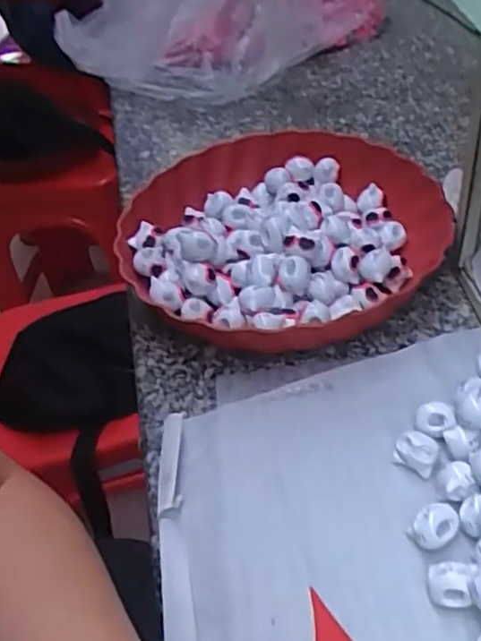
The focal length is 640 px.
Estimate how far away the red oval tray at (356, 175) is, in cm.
48.7
